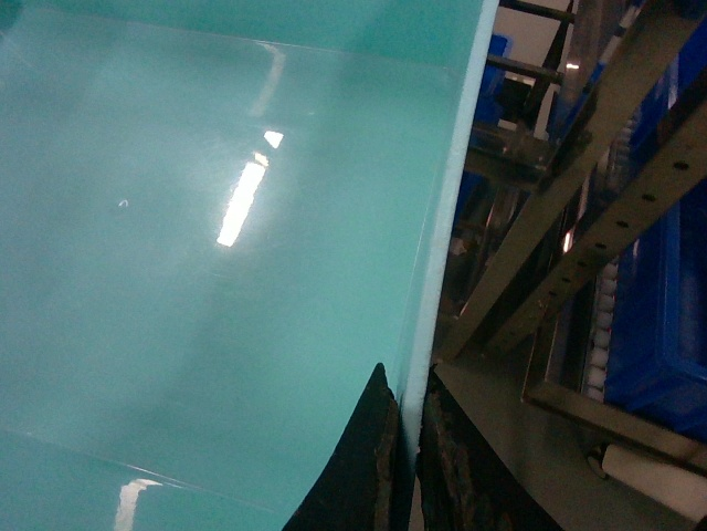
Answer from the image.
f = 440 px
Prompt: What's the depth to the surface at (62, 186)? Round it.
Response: 22 cm

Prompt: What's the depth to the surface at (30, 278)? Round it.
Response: 21 cm

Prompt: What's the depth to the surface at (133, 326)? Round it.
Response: 20 cm

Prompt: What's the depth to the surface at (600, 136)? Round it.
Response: 38 cm

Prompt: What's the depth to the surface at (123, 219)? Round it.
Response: 22 cm

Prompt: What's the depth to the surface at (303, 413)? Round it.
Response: 18 cm

